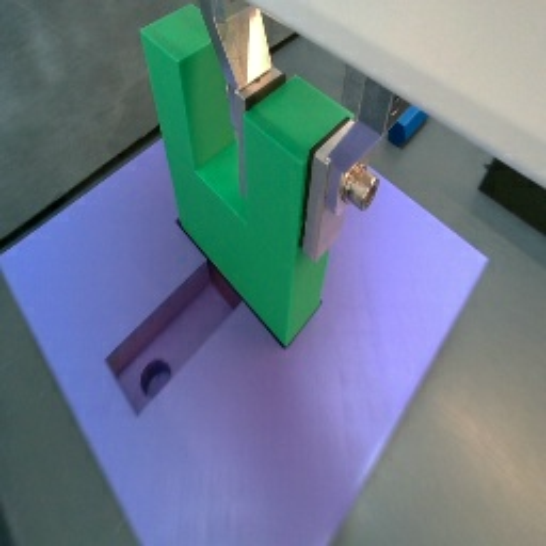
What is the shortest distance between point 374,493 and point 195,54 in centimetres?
20.9

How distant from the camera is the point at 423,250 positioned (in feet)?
0.72

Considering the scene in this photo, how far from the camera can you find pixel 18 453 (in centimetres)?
21.4

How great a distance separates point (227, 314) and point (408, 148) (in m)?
0.25

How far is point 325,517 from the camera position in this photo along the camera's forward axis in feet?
0.50

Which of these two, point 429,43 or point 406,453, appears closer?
point 429,43

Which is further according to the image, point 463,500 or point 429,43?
point 463,500

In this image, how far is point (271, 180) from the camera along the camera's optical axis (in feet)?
0.43

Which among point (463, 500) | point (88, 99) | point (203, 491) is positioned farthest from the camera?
point (88, 99)

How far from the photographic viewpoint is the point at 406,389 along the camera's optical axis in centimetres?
17.9

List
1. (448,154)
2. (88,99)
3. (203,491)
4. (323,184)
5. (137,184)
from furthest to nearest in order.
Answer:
(448,154) > (88,99) > (137,184) > (203,491) > (323,184)

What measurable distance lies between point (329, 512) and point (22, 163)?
0.32m

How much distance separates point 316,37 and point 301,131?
42 mm

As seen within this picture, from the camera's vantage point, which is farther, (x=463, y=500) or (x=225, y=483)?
(x=463, y=500)

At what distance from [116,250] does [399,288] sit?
0.18 metres

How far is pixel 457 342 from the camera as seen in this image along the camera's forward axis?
0.25 metres

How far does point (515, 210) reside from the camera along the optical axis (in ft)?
1.00

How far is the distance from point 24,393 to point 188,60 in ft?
0.68

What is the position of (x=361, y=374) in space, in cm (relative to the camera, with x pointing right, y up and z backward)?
(5.2, -4.1, -18.3)

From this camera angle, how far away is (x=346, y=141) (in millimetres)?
111

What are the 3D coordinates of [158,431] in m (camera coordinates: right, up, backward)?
(-0.055, -0.060, -0.169)

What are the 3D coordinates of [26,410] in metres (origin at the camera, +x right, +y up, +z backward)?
(-0.164, -0.069, -0.226)

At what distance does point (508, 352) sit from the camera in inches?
9.72
